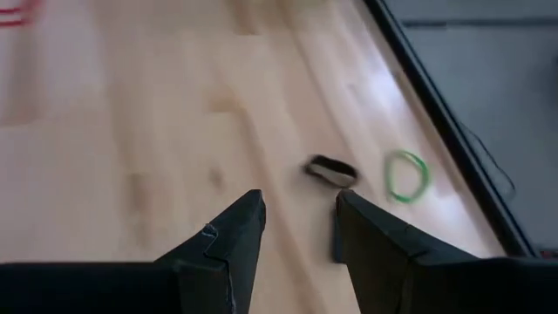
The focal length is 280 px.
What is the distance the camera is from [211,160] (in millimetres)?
263

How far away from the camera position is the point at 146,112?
0.870ft

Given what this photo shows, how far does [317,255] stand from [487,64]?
2.295m

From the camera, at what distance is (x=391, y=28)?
1.282 feet

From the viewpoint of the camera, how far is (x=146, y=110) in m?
0.266

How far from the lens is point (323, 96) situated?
32.8 cm

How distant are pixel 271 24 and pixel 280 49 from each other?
39 mm

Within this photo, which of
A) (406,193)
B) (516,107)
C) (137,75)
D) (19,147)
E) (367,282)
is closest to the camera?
(367,282)

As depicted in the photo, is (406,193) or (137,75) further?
(406,193)

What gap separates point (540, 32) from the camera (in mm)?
2266

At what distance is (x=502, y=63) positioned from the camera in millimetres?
1974

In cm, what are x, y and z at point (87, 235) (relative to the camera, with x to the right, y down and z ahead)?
(-14.4, 6.2, 21.4)

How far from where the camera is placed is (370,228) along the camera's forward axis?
0.077m

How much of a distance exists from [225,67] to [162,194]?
15.0 cm

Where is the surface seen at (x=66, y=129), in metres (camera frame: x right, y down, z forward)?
(-0.180, -0.021, 0.241)

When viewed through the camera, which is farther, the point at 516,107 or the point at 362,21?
the point at 516,107

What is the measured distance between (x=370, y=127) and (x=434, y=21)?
6.953 ft

